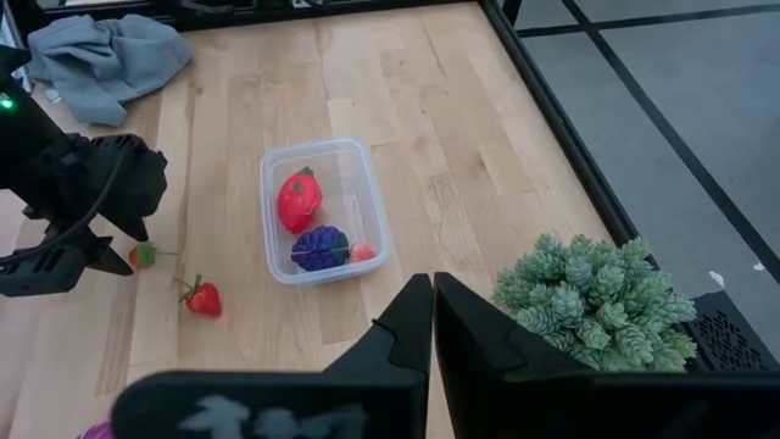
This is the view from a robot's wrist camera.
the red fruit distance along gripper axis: 31 cm
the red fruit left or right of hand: left
